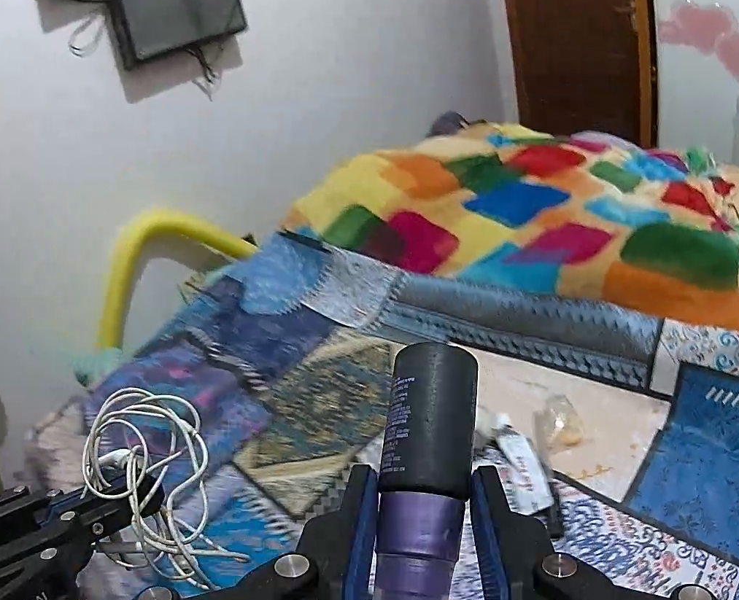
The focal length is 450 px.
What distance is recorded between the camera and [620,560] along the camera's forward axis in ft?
0.807

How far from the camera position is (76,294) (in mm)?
1045

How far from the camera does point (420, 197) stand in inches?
29.84

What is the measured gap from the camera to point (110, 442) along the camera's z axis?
1.476 feet

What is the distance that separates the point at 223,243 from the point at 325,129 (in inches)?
24.57

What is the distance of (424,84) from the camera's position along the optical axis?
6.555ft

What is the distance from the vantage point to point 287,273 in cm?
79.5

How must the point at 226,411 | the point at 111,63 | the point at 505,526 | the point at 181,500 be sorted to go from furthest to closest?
the point at 111,63 → the point at 226,411 → the point at 181,500 → the point at 505,526

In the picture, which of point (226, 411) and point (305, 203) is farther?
point (305, 203)

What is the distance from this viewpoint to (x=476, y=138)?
1.007 metres

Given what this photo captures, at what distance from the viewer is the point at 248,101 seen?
1346mm

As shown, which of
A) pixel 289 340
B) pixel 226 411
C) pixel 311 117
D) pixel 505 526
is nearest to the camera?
pixel 505 526

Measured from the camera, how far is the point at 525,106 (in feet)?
8.430

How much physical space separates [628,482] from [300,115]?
153.5cm

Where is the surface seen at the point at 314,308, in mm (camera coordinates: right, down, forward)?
(-88, 13, 722)

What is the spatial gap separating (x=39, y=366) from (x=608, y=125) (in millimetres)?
2883

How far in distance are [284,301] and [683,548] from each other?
0.651m

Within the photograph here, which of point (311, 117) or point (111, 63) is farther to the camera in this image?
point (311, 117)

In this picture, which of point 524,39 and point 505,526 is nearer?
point 505,526

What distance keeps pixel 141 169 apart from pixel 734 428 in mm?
1379

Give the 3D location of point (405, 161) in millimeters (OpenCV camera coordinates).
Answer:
(63, -268, 837)

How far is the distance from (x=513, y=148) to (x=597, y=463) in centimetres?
78.8

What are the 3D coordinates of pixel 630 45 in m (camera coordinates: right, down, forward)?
(1.370, -1.498, 1.911)
